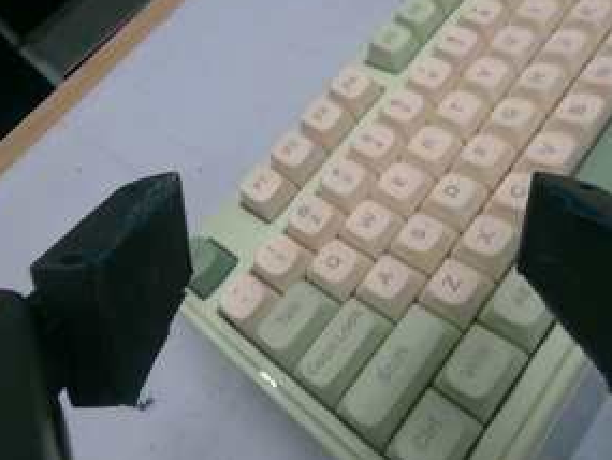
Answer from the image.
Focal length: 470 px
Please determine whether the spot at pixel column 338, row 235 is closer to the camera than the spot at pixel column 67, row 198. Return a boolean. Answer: true
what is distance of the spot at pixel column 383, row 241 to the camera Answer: 158 mm
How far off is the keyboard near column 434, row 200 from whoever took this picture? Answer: 156 mm
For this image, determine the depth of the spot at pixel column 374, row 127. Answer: 178 mm
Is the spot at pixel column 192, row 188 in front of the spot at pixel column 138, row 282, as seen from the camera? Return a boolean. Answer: false
